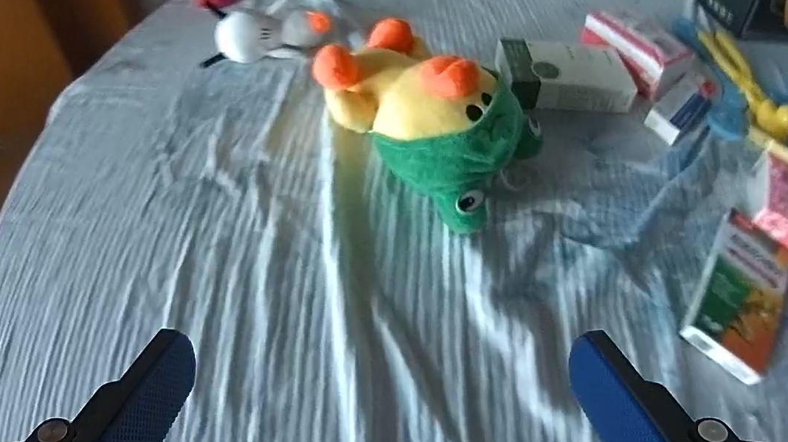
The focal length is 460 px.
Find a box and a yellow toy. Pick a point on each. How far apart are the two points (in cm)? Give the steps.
Box: pixel (545, 75), depth ≈ 41.4 cm
Yellow toy: pixel (443, 125), depth ≈ 31.4 cm
Offset across the image ≈ 13.6 cm
Depth offset = 41.4 - 31.4 = 10.0 cm
Straight-line distance = sqrt(offset across the image^2 + depth offset^2) = sqrt(13.6^2 + 10.0^2) = 16.9 cm
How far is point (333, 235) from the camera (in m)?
0.35
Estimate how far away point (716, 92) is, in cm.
45.5
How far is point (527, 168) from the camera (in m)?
0.39
